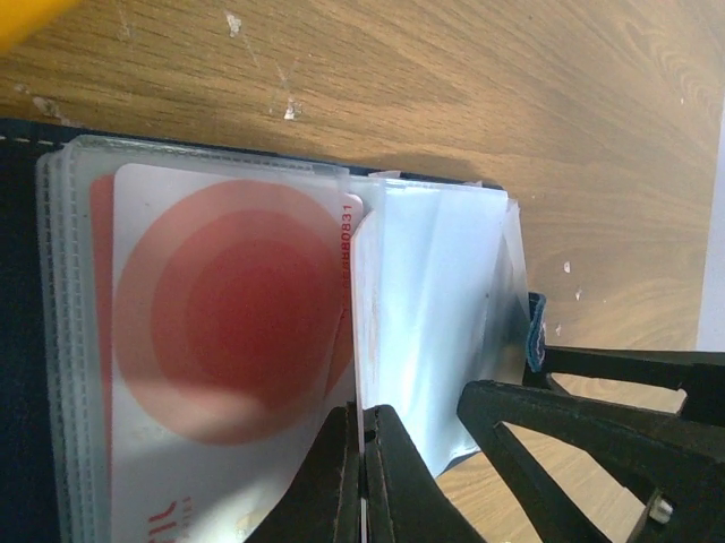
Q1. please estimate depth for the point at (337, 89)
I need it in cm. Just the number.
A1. 11

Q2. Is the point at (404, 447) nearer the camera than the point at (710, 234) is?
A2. yes

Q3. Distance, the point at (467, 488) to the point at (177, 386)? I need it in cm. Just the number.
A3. 14

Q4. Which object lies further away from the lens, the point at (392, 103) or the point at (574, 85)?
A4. point at (574, 85)

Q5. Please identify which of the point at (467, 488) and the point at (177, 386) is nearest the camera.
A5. point at (177, 386)

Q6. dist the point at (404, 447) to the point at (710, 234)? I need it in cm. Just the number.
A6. 53

